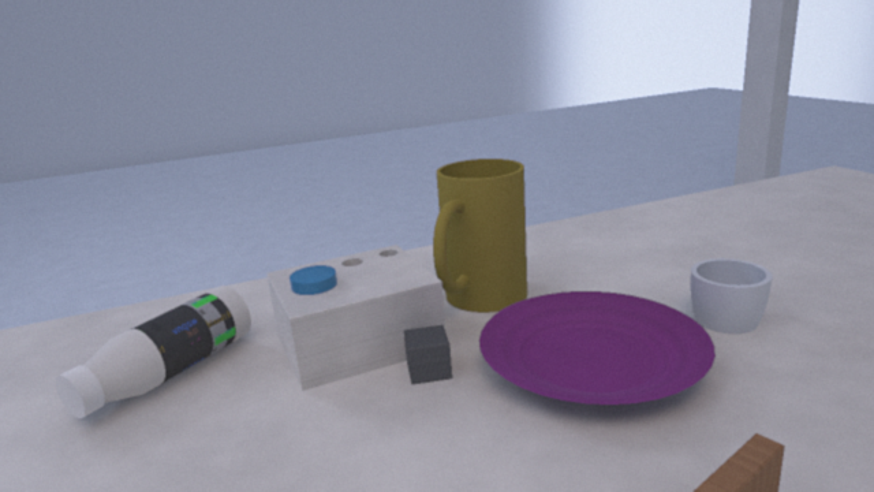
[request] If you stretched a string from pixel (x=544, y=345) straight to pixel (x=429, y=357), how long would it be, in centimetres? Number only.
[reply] 9
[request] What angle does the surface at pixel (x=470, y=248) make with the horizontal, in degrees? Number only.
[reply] 90
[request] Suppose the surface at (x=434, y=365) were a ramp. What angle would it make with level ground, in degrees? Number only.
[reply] 90
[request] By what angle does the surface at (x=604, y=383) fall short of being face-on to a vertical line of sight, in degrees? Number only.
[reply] 0
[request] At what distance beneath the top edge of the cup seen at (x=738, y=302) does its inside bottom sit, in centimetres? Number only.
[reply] 3
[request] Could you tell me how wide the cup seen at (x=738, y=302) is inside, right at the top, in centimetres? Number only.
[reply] 5
